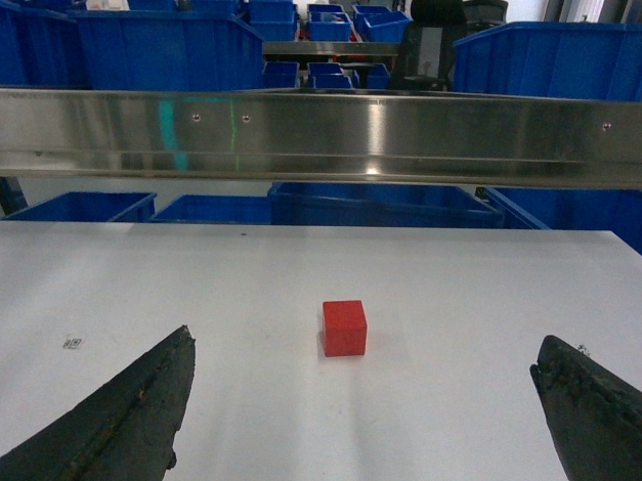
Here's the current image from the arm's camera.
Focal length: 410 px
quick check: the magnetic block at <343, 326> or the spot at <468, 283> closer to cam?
The magnetic block at <343, 326> is closer to the camera.
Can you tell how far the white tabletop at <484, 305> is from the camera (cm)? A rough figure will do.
Around 43 centimetres.
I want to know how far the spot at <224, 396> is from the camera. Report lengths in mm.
It's 323 millimetres away.
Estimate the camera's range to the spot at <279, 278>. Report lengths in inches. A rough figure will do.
It's about 18 inches away.
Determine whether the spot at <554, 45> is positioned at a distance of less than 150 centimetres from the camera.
yep
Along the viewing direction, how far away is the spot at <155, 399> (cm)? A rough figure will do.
It's roughly 8 centimetres from the lens.
